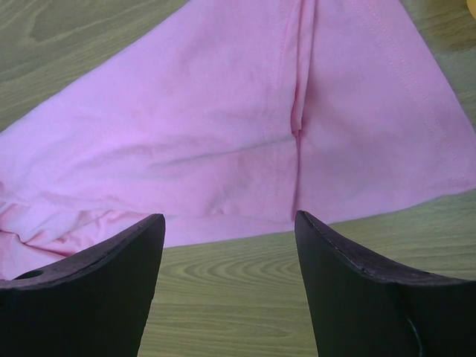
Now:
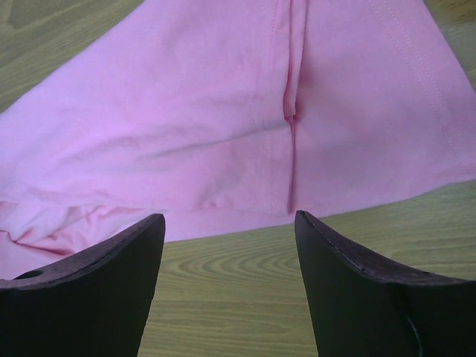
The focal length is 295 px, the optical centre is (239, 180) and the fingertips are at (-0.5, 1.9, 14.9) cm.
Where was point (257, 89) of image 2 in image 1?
[266, 105]
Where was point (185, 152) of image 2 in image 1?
[196, 161]
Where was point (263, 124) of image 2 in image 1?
[271, 137]
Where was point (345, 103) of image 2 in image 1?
[347, 119]
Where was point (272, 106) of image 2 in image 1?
[280, 121]
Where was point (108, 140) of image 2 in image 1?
[121, 148]
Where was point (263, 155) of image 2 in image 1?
[270, 165]
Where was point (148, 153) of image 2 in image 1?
[160, 161]
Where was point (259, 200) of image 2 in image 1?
[264, 207]
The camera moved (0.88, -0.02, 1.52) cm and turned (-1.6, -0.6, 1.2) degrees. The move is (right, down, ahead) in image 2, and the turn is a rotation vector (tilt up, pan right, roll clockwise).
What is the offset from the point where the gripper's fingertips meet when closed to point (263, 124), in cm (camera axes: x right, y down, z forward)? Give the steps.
In image 1: (271, 137)
Lens distortion: small
Without the rotation = (271, 137) rotated by (1.6, 0.6, -1.2) degrees = (273, 128)
Shift in x = 273 - 263 = 10 px
Pixels from centre = 273 - 239 = 34 px
Depth = (focal length · move right - pixels from centre · move ahead) / shift = (295 · 0.88 - 34 · 1.52) / 10 = (259.6 - 51.68) / 10 = 207.92 / 10 = 20.8 cm
Right of the camera = (x - centre x) · depth / focal length = (263 - 239) · 20.8 / 295 = 1.7 cm
Down from the camera = (y - centre y) · depth / focal length = (124 - 180) · 20.8 / 295 = -3.9 cm
Offset = (right, down, depth) - fingertips = (1.7, -3.9, 20.8) - (-0.5, 1.9, 14.9) = (2.2, -5.8, 5.9) cm
Between the fingers? no
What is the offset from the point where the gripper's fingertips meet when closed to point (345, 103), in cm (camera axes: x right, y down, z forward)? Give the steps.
In image 1: (347, 119)
Lens distortion: small
Without the rotation = (347, 119) rotated by (1.6, 0.6, -1.2) degrees = (350, 108)
Shift in x = 350 - 345 = 5 px, too small to triangulate
Estimated depth ≈ 19.7 cm
Right of the camera = (x - centre x) · depth / focal length = (345 - 239) · 19.7 / 295 = 7.1 cm
Down from the camera = (y - centre y) · depth / focal length = (103 - 180) · 19.7 / 295 = -5.1 cm
Offset = (right, down, depth) - fingertips = (7.1, -5.1, 19.7) - (-0.5, 1.9, 14.9) = (7.6, -7.0, 4.8) cm
Between the fingers? no
